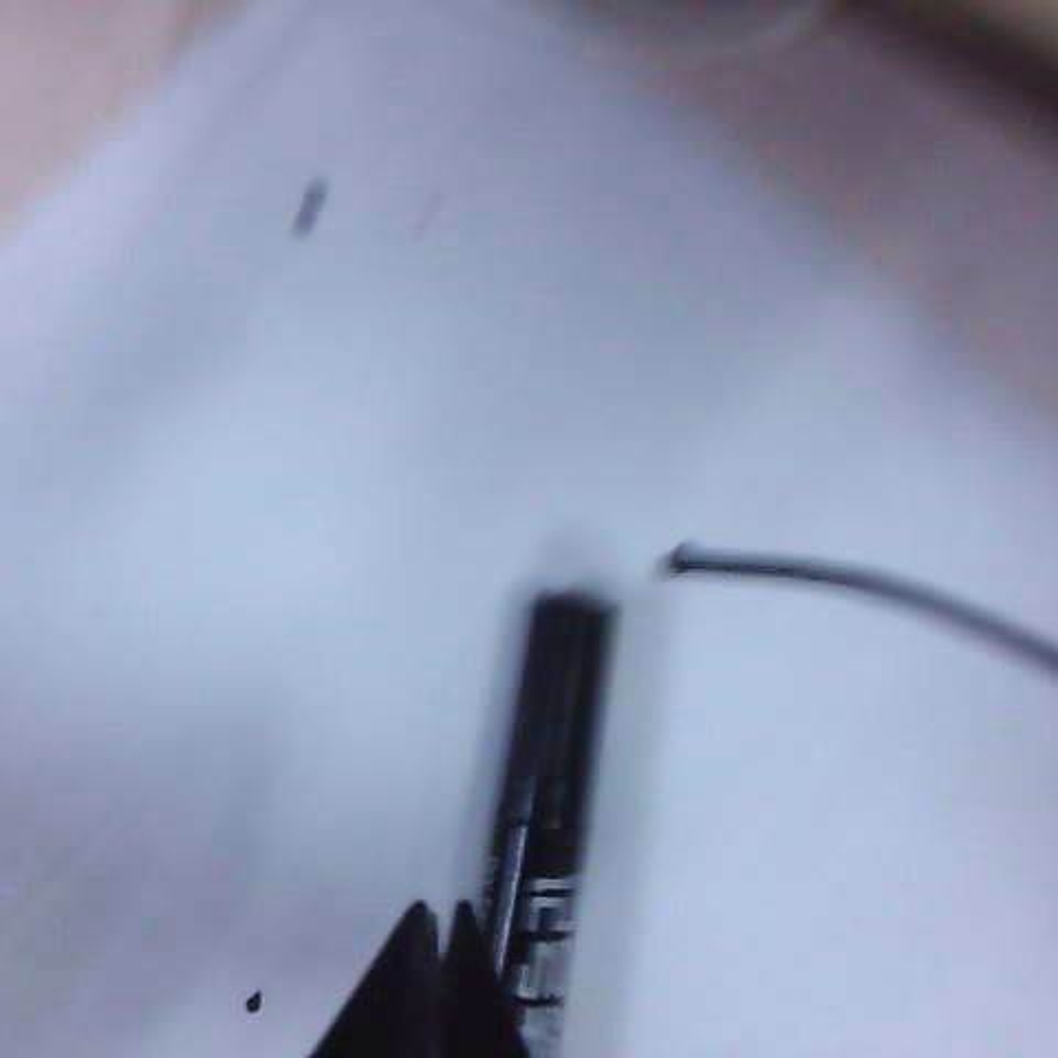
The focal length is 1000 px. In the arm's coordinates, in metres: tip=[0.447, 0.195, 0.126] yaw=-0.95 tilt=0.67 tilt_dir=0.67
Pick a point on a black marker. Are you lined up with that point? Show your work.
Black marker: pixel (541, 821)
Where the gripper would land if it went straight down: (511, 795)
Offset right in the image ~ 0.005 m
Offset up in the image ~ -0.005 m
Image right, in the arm's axes = (cos(yaw), sin(yaw)) = (cos(-0.95), sin(-0.95)) = (0.582, -0.813)
Image up, in the arm's axes = (-sin(yaw), cos(yaw)) = (0.813, 0.582)
Move = offset right * image right + offset up * image up = 0.005 * (0.582, -0.813) + (-0.005) * (0.813, 0.582) = (-0.001, -0.007) m
New position = tip + move = (0.447, 0.195) + (-0.001, -0.007) = (0.446, 0.188) m
Distance to move = sqrt((-0.001)**2 + (-0.007)**2) = 0.007 m
Lined up (within 0.02 m)? 0.007 < 0.02, so yes
